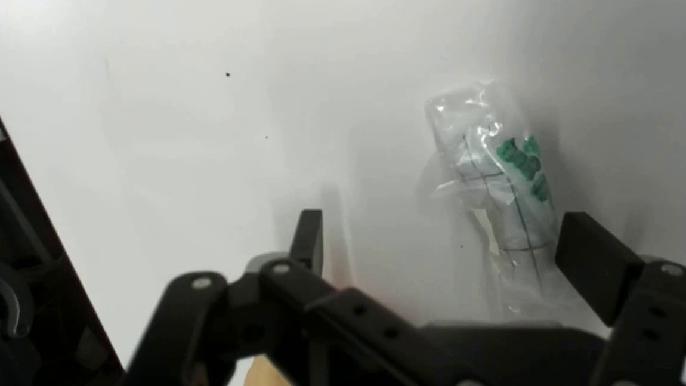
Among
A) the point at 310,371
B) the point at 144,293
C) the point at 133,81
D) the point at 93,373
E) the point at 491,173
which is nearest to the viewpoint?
the point at 310,371

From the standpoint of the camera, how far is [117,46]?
19.0 cm

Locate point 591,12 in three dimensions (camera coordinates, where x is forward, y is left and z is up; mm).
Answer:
(142, -82, 60)

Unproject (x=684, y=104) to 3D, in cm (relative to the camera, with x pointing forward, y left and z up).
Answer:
(14.6, -11.7, 3.0)

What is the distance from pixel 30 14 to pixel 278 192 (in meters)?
0.130

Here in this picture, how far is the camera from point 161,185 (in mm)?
211

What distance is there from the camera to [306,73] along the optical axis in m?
0.174

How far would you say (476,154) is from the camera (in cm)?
16.9

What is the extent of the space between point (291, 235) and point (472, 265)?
0.083 meters

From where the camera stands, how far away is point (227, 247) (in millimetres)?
216

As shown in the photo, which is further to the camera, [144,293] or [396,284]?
[144,293]

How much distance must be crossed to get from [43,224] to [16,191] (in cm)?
10.4

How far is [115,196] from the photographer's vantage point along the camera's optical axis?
0.725ft

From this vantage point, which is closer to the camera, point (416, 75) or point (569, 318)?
point (416, 75)

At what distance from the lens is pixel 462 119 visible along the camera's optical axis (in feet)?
0.543

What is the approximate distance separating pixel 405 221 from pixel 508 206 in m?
0.042

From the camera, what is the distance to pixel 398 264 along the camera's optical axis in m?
0.197

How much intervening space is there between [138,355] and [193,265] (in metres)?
0.145

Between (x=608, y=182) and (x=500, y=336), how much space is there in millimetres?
103

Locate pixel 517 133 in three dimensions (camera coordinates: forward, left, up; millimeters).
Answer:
(162, -66, 22)

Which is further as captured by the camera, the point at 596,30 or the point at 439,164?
the point at 439,164

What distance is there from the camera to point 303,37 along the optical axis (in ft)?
0.554

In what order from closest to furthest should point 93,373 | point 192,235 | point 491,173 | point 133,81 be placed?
1. point 491,173
2. point 133,81
3. point 192,235
4. point 93,373
